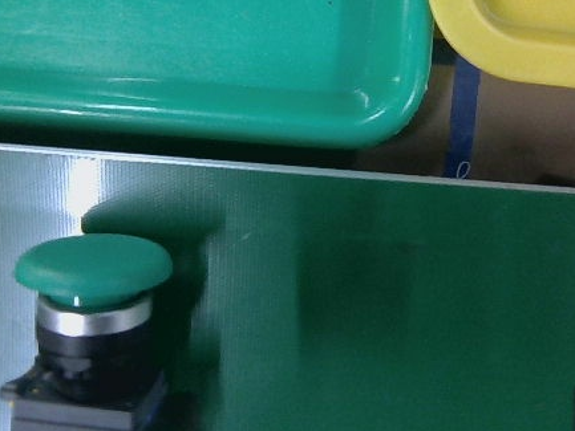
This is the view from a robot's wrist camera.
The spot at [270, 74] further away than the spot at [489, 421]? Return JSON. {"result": true}
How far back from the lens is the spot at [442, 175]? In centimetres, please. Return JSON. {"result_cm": 24.1}
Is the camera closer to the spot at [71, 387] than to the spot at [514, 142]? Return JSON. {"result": true}
